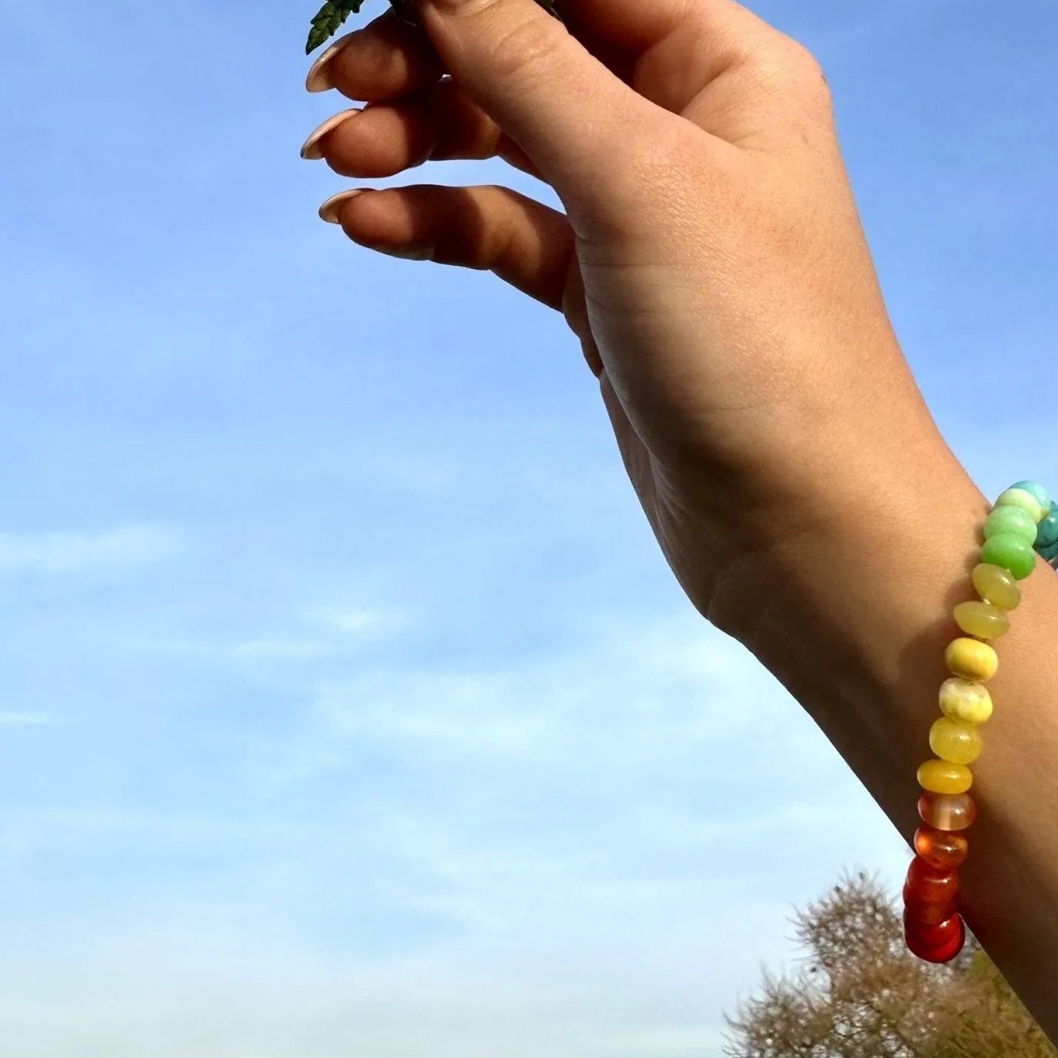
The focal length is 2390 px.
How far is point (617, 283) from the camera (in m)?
0.329
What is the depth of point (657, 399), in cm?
32.7
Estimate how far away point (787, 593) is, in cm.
32.6
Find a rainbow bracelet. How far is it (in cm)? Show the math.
Position in the image: (968, 711)
Opposite edges: (916, 953), (1025, 480)
Size in pixels = √((1025 − 916)² + (953 − 480)²) = 485 px
Actual size ≈ 6.3 cm
Distance from the camera = focal length × actual size ÷ size in pixels = 2390 × 6.3 ÷ 485 = 31.0 cm
